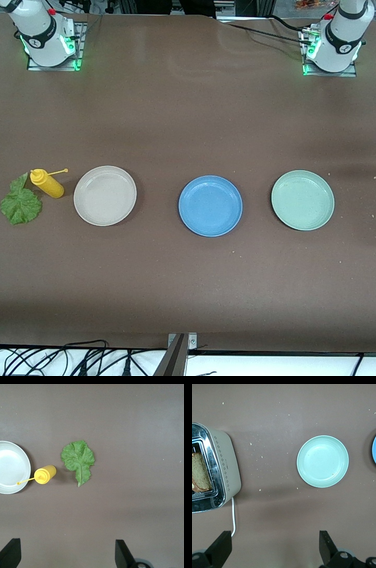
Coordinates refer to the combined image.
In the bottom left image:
With respect to the gripper tips, the lateral displacement of the yellow squeeze bottle at (x=45, y=474) is 88 millimeters to the left.
The camera sees the yellow squeeze bottle at (x=45, y=474) at a depth of 474 millimeters.
Going by the hand-eye camera, the hand must shift toward the yellow squeeze bottle at (x=45, y=474) up.
